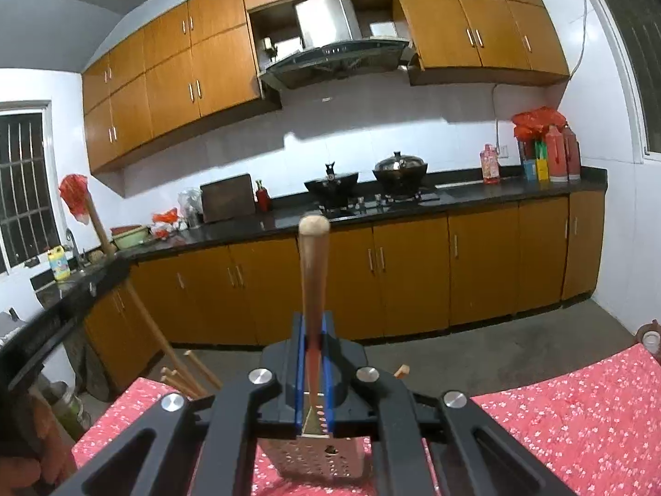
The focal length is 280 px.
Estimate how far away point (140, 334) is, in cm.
158.6
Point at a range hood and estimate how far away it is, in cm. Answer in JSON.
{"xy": [335, 46], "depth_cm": 118.6}
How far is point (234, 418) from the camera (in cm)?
6.2
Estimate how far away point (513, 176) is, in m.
1.585
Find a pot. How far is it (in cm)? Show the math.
Location: (400, 174)
Edge pixels: (374, 167), (421, 182)
Apparent size = √((421 − 374)² + (182 − 167)²) = 49 px
True size ≈ 27.1 cm
Distance = focal length × true size ÷ apparent size = 280 × 27.1 ÷ 49 = 154.9 cm
